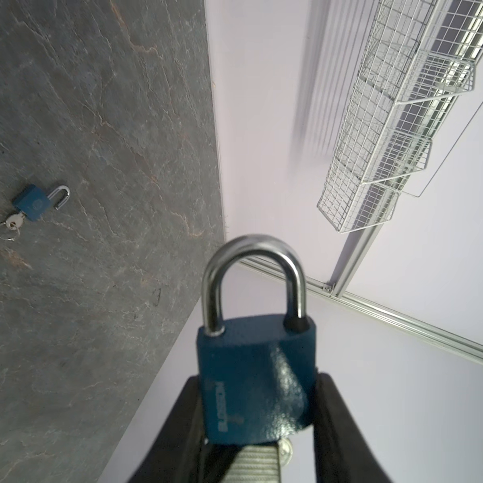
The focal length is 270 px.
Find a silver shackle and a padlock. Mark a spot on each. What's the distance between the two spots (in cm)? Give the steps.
Silver shackle: pixel (248, 245), depth ≈ 7.8 cm
Padlock: pixel (254, 353), depth ≈ 7.8 cm
Offset across the image ≈ 2.9 cm
Depth offset = 7.8 - 7.8 = 0.0 cm
Distance = sqrt(offset across the image^2 + depth offset^2) = sqrt(2.9^2 + 0.0^2) = 2.9 cm
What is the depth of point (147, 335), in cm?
58.2
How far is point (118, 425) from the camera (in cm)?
58.0
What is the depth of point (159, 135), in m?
0.417
